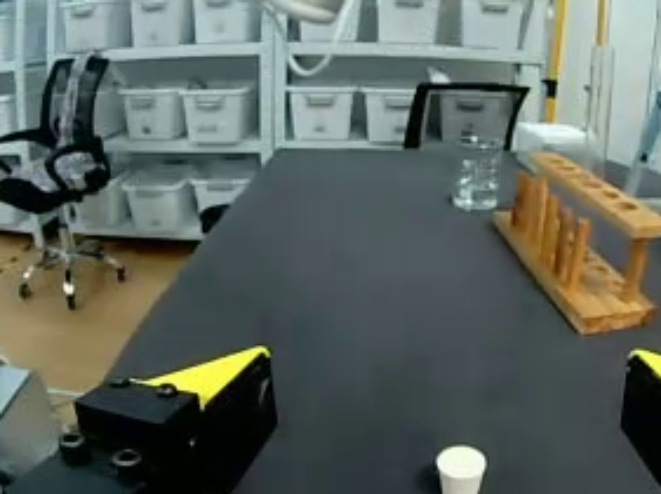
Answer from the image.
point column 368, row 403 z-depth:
1 foot
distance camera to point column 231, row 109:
7 feet
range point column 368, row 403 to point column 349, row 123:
6 feet
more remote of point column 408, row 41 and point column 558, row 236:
Point column 408, row 41
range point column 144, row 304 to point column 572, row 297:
6 feet
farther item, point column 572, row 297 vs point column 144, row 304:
Point column 144, row 304
